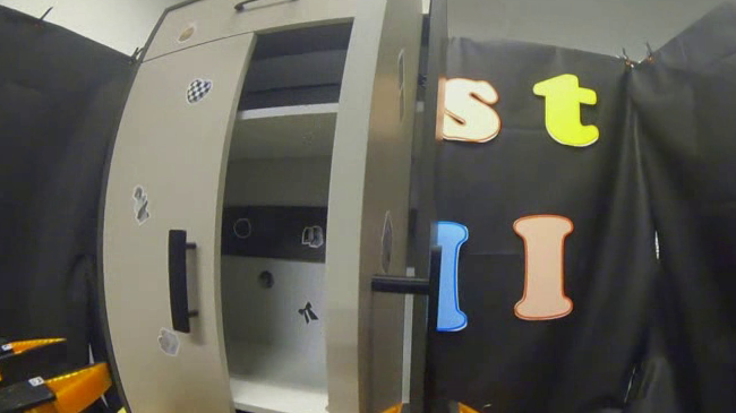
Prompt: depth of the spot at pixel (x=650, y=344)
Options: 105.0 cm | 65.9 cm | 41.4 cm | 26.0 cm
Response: 65.9 cm

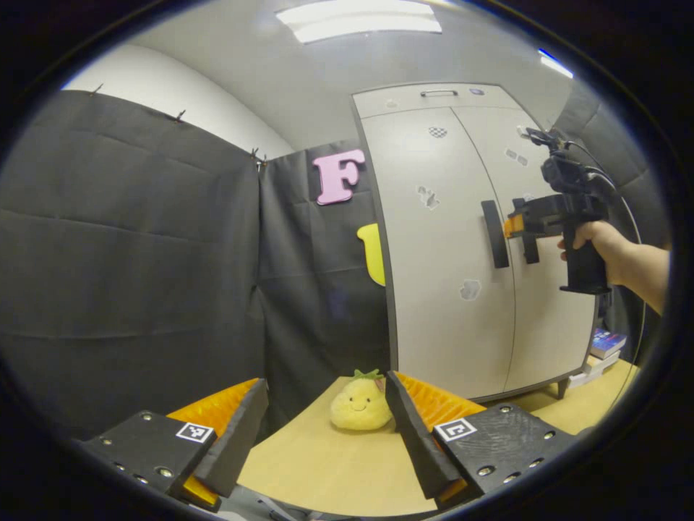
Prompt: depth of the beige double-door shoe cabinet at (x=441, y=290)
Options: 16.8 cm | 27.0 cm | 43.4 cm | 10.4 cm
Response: 43.4 cm

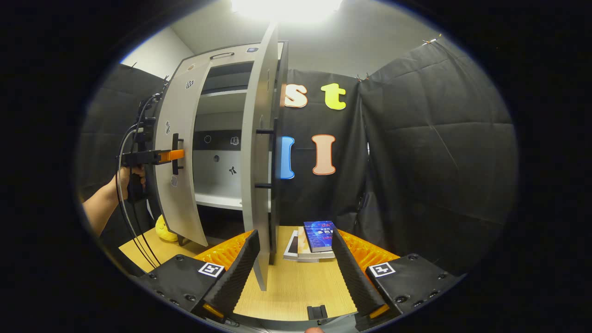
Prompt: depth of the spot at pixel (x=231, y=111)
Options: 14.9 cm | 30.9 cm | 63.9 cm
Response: 63.9 cm

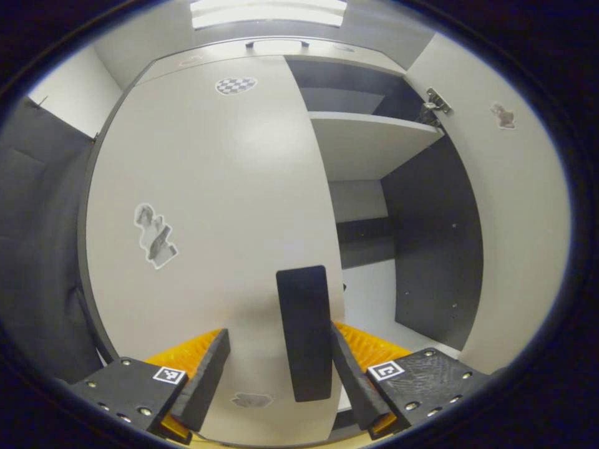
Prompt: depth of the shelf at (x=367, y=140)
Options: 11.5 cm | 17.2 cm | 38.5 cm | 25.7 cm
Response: 17.2 cm

